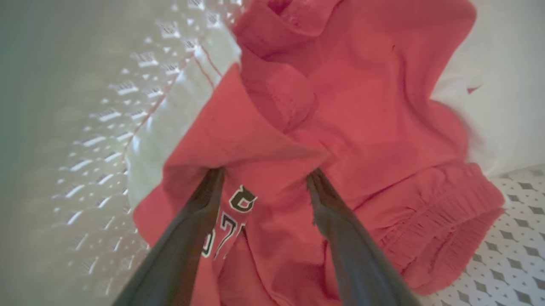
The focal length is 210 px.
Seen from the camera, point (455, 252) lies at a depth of 14.3 cm.
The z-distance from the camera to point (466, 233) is 14.1 cm.
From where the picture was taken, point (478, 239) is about 13.7 cm away.
